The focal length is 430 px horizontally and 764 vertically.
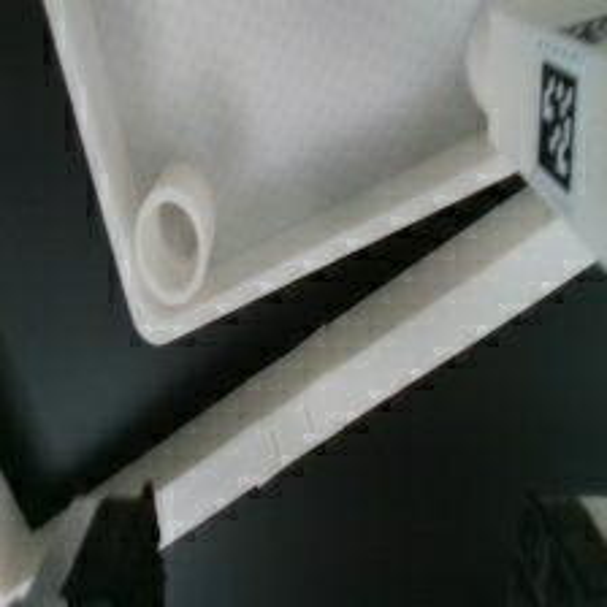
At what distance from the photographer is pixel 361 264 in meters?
0.239

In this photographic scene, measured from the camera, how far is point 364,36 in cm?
20.9

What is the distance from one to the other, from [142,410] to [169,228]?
0.072m

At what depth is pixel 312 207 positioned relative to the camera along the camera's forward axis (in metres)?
0.228

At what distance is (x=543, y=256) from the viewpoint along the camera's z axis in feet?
0.689

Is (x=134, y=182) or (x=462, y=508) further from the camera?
(x=462, y=508)

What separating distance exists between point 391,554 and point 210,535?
12.1cm

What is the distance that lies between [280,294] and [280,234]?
0.021m

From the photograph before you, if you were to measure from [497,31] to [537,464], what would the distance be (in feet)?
0.530

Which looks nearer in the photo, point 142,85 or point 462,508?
point 142,85

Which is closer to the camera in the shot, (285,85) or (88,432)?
(285,85)

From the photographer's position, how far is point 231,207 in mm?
226

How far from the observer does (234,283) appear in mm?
212

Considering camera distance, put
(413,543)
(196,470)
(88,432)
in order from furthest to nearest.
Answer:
(413,543) > (88,432) > (196,470)

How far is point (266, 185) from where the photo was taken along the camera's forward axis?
0.735 feet

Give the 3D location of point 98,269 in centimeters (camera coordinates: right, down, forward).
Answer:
(-11.5, -0.9, 23.6)

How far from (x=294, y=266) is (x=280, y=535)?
0.402 feet

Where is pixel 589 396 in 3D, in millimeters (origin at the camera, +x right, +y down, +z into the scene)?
(173, 34, 263)

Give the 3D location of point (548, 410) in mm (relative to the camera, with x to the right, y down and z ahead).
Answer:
(149, 39, 265)

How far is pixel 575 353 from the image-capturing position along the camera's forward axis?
10.08 inches

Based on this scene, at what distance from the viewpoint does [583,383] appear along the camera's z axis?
261mm

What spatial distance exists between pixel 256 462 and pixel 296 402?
30 millimetres

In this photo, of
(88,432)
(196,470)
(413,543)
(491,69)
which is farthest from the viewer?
(413,543)
